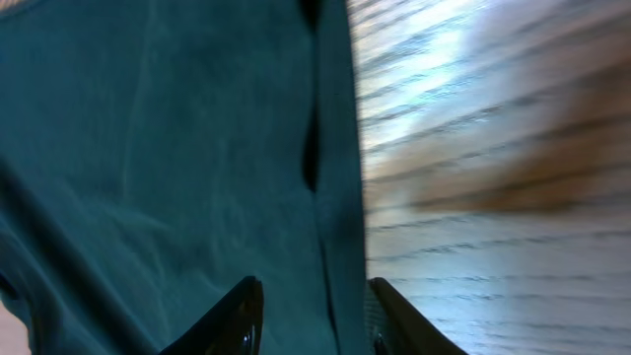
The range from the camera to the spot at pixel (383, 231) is 121 mm.
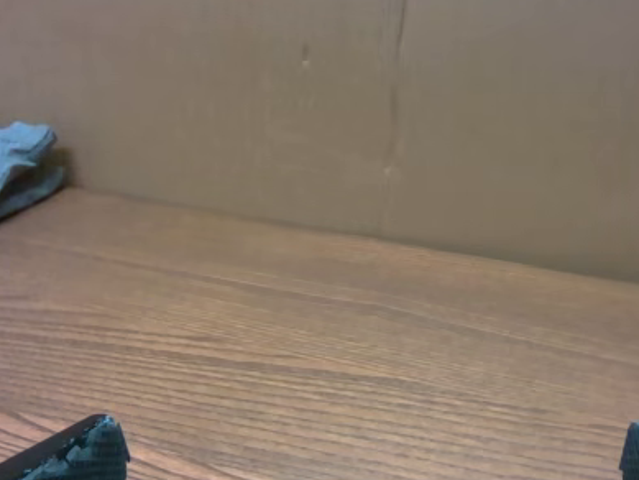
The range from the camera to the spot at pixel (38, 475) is 75 mm.
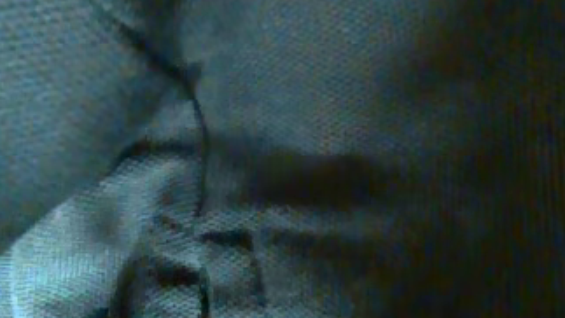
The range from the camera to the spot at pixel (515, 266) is 78 mm.
